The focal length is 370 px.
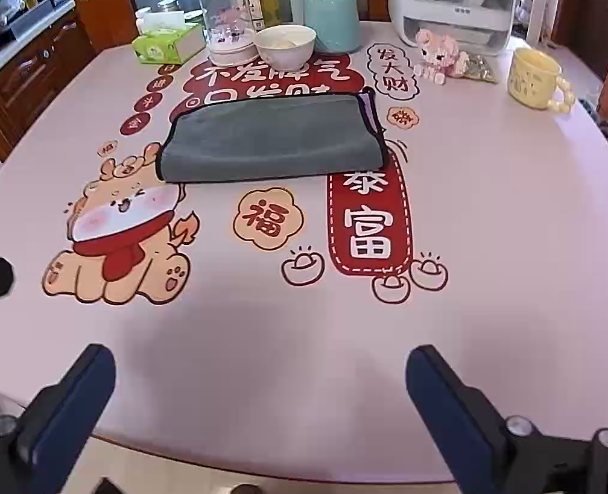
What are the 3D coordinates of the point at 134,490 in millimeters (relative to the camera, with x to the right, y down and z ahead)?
(-480, 736, 841)

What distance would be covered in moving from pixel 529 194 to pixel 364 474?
0.393 m

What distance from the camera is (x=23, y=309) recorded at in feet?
1.199

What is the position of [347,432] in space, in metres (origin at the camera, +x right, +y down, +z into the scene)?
(0.041, 0.159, 0.288)

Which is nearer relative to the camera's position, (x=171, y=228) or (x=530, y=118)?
(x=171, y=228)

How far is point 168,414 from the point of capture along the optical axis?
0.300 metres

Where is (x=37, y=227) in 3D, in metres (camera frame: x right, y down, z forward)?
(-0.394, -0.029, 0.445)

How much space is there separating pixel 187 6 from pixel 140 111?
1.335 feet

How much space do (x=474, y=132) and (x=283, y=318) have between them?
39.8 cm

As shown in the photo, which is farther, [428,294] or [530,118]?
[530,118]

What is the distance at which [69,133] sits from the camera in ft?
1.902

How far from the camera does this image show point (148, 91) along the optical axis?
0.629m

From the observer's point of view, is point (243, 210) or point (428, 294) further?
point (243, 210)

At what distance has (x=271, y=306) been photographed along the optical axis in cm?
36.1

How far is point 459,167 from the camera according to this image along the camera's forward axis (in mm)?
458

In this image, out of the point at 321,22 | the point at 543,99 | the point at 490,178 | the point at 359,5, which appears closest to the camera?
the point at 490,178

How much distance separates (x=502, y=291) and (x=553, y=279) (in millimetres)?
76

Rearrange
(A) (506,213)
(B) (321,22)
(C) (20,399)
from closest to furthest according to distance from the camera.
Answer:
(C) (20,399)
(A) (506,213)
(B) (321,22)

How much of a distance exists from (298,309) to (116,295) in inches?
8.11

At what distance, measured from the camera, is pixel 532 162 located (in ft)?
1.506

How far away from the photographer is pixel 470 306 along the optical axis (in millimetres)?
347

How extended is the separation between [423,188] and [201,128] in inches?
12.89

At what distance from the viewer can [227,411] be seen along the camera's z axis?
0.303 metres
